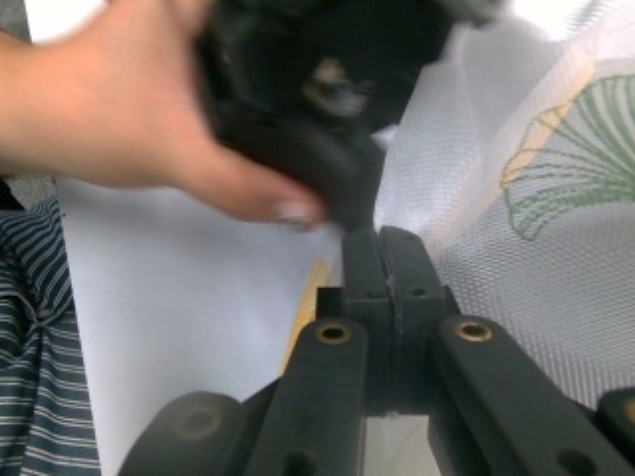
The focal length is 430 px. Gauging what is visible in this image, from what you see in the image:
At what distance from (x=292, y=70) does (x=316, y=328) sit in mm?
77

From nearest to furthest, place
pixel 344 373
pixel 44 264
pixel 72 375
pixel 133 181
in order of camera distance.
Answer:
pixel 344 373 → pixel 133 181 → pixel 72 375 → pixel 44 264

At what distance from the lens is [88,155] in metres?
0.154

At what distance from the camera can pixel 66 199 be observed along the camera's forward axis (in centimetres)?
26.7

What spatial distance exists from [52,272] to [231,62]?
29.6 centimetres

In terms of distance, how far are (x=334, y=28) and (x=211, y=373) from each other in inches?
6.66

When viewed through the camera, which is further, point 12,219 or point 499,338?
point 12,219

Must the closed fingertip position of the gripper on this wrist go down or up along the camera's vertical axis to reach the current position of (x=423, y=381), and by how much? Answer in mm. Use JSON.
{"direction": "down", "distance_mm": 21}

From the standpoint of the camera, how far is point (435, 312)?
0.080 metres

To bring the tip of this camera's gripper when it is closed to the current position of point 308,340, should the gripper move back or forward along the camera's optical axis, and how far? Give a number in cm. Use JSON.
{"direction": "back", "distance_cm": 4.2}

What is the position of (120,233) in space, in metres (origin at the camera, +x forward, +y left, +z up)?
(0.254, 0.113, 0.003)

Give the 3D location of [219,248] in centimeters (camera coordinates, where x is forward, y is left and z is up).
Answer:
(24.3, 5.4, -0.6)

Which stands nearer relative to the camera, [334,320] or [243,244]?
[334,320]

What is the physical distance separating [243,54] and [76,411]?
0.919 feet

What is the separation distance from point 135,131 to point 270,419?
0.117m

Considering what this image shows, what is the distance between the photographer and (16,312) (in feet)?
0.966

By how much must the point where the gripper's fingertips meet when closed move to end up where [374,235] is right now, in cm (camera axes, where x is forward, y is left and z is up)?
(0.3, 0.0, 0.7)

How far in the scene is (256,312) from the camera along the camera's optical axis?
0.740 ft

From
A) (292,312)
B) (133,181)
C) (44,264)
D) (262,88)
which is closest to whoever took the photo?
(262,88)

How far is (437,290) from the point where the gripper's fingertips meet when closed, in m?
0.031

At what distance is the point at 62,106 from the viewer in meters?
0.149

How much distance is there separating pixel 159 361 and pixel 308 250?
3.70 inches

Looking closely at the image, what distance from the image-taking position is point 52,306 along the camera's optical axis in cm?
32.3

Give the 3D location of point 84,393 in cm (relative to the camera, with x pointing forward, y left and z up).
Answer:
(29.9, 15.7, -10.6)

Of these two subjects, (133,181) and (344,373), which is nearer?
(344,373)

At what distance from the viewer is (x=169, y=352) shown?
0.222 m

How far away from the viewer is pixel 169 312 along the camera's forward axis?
9.08 inches
